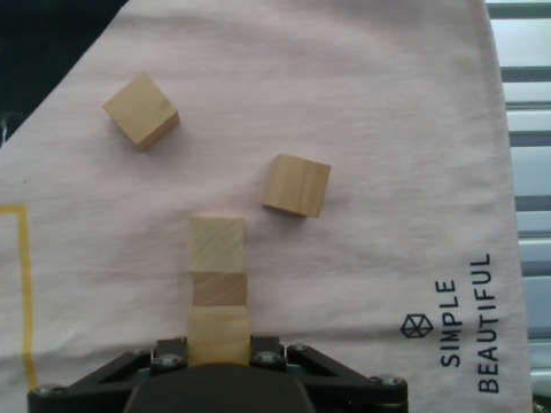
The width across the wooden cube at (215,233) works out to 2.9 cm.
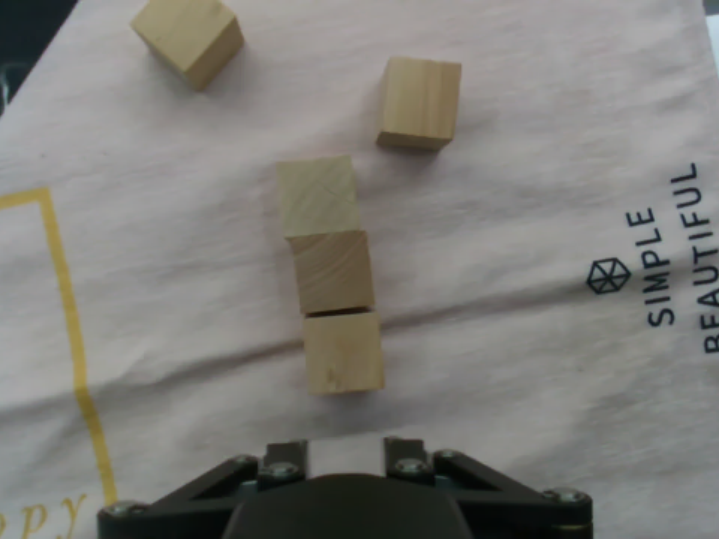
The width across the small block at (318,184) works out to 2.9 cm.
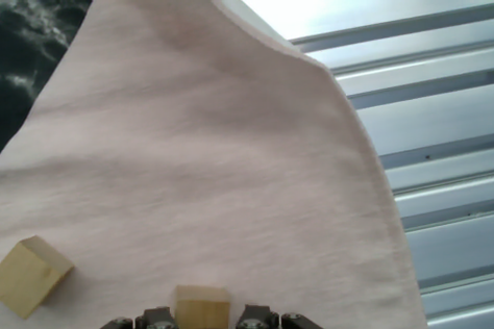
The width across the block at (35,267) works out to 3.8 cm.
